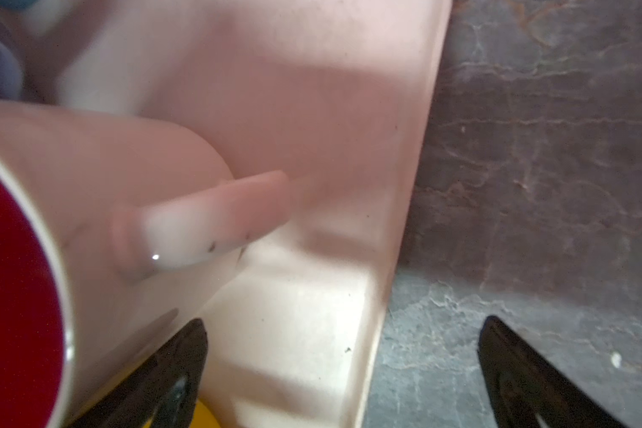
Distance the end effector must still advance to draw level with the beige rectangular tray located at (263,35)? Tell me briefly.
Close to 0.076 m.

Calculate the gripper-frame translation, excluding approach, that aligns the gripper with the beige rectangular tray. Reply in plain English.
0.034 m to the left and 0.083 m up in the gripper frame.

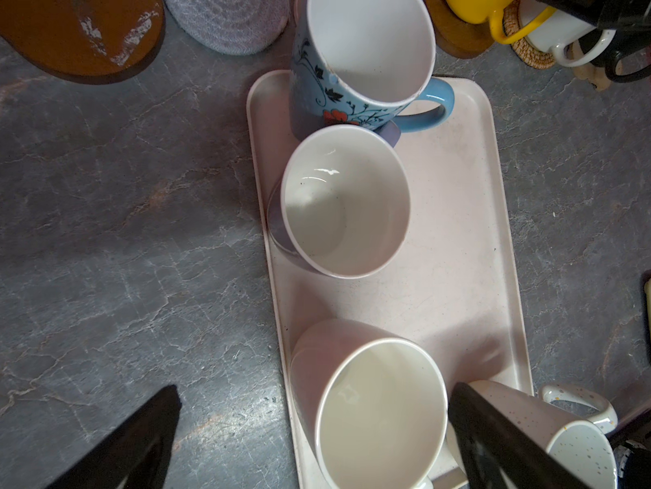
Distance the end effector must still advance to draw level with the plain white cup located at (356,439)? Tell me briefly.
Close to 0.048 m.

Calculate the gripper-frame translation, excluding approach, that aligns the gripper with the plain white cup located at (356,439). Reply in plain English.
0.029 m to the right and 0.108 m down in the gripper frame.

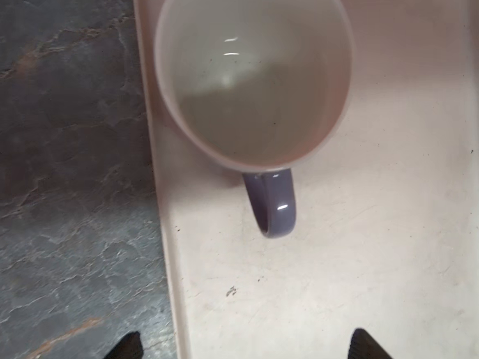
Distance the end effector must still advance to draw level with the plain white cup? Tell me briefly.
Close to 0.137 m.

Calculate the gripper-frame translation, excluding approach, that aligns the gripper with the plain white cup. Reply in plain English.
0.005 m to the right and 0.048 m up in the gripper frame.

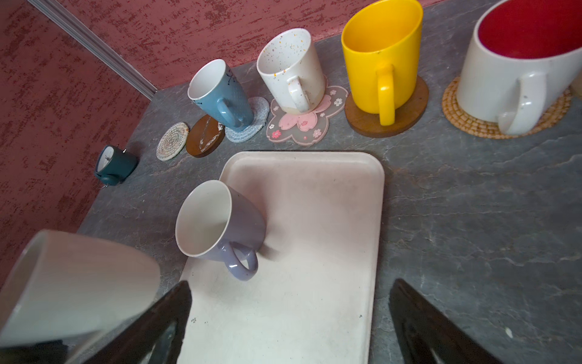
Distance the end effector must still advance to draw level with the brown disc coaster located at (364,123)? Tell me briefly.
Close to 0.234 m.

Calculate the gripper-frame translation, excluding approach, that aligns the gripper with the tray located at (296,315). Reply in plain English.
0.009 m to the right and 0.150 m down in the gripper frame.

